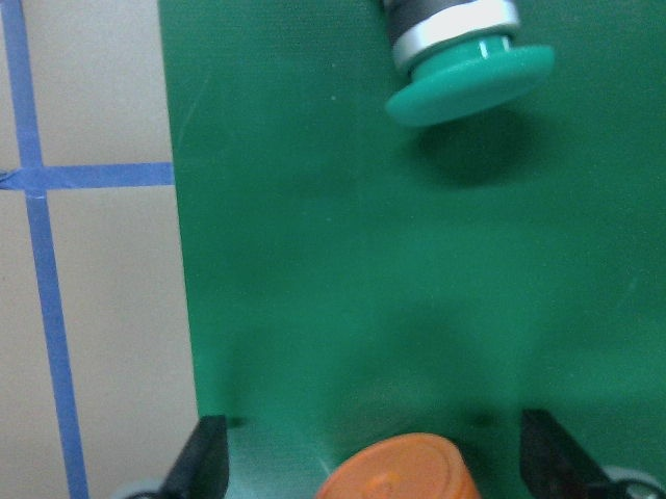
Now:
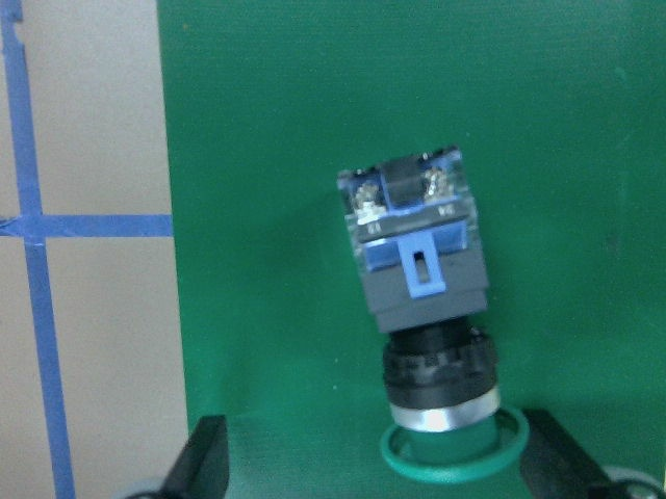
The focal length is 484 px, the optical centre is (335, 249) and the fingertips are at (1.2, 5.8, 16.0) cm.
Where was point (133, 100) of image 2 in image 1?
[132, 44]
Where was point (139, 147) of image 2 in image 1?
[140, 92]
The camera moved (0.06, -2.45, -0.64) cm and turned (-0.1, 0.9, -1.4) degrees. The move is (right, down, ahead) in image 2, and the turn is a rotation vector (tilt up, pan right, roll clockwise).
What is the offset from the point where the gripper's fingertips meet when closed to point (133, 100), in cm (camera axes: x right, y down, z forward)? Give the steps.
Match in image 1: (132, 44)
Lens distortion: small
Without the rotation = (132, 44) rotated by (0.1, -0.9, 1.4) degrees = (128, 37)
Shift in y = 37 − 100 = -63 px
Pixels from centre = 37 − 249 = -212 px
Depth = (focal length × move down − pixels from centre × move ahead) ÷ shift = (484 × (-2.45) − (-212) × (-0.64)) ÷ (-63) = (-1185.8 − 135.68) ÷ (-63) = -1321.48 ÷ (-63) = 21.0 cm
Right of the camera = (x − centre x) × depth ÷ focal length = (133 − 335) × 21.0 ÷ 484 = -8.8 cm
Down from the camera = (y − centre y) × depth ÷ focal length = (100 − 249) × 21.0 ÷ 484 = -6.5 cm
From the fingertips = (right, down, depth) − fingertips = (-8.8, -6.5, 21.0) − (1.2, 5.8, 16.0) = (-10.0, -12.3, 5.0) cm
Would the fingertips close on that exact spot? no
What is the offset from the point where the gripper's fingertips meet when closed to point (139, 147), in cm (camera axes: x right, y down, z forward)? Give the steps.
Match in image 1: (140, 92)
Lens distortion: small
Without the rotation = (140, 92) rotated by (0.1, -0.9, 1.4) degrees = (135, 85)
Shift in y = 85 − 147 = -62 px
Pixels from centre = 85 − 249 = -164 px
Depth = (focal length × move down − pixels from centre × move ahead) ÷ shift = (484 × (-2.45) − (-164) × (-0.64)) ÷ (-62) = (-1185.8 − 104.96) ÷ (-62) = -1290.76 ÷ (-62) = 20.8 cm
Right of the camera = (x − centre x) × depth ÷ focal length = (139 − 335) × 20.8 ÷ 484 = -8.4 cm
Down from the camera = (y − centre y) × depth ÷ focal length = (147 − 249) × 20.8 ÷ 484 = -4.4 cm
From the fingertips = (right, down, depth) − fingertips = (-8.4, -4.4, 20.8) − (1.2, 5.8, 16.0) = (-9.6, -10.2, 4.8) cm
Would the fingertips close on that exact spot? no
